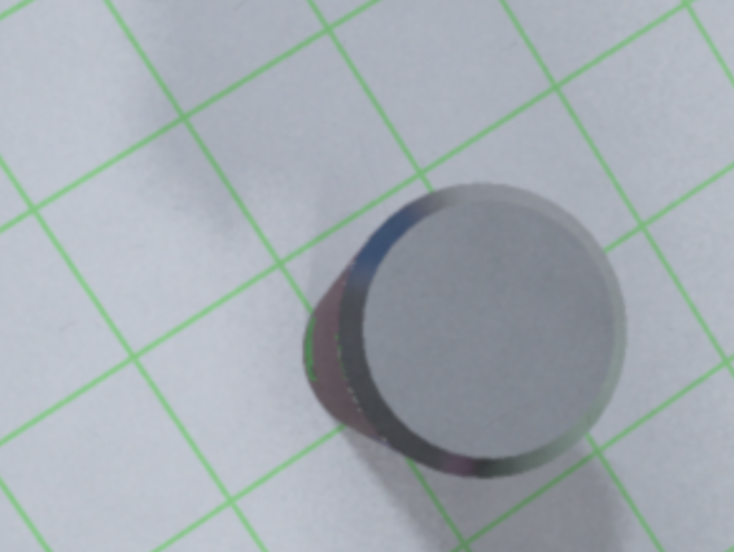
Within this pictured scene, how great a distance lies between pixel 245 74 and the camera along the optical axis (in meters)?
0.296

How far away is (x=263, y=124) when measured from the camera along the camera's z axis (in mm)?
295

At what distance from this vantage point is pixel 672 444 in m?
0.299

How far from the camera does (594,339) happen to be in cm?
16.1

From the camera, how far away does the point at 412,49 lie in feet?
0.995

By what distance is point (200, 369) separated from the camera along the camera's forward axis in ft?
0.930
